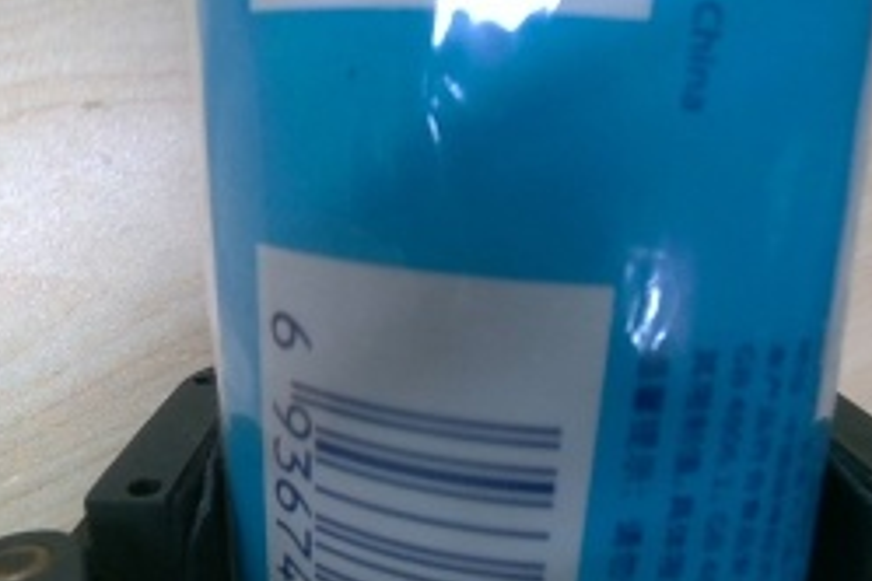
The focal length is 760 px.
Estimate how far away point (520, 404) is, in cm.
5.6
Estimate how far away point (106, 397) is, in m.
0.128
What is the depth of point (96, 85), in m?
0.122
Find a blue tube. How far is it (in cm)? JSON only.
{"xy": [537, 134], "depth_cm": 5.2}
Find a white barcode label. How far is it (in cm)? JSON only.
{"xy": [432, 369], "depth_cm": 5.6}
